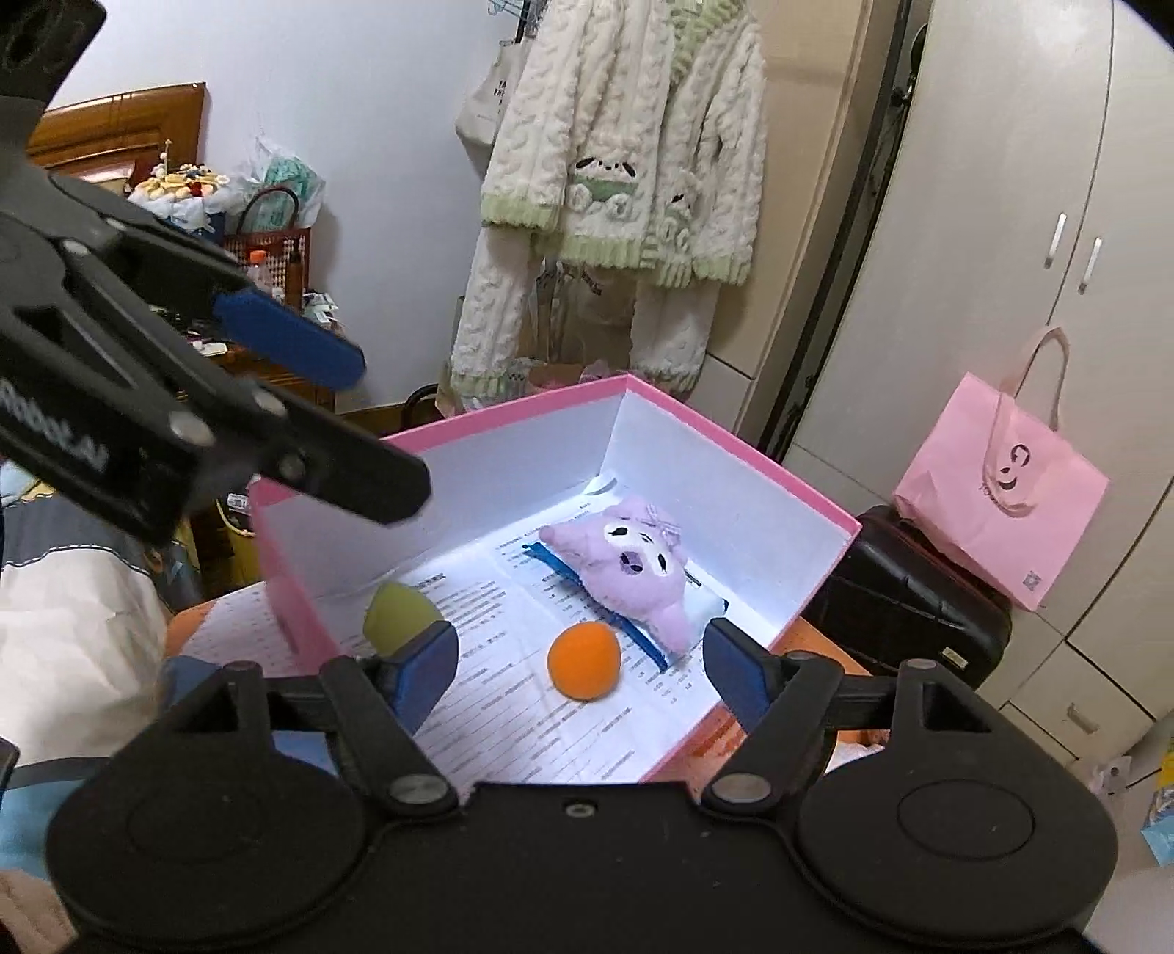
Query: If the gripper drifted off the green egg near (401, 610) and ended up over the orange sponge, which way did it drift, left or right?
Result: right
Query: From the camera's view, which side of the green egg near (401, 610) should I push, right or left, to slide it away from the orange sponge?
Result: right
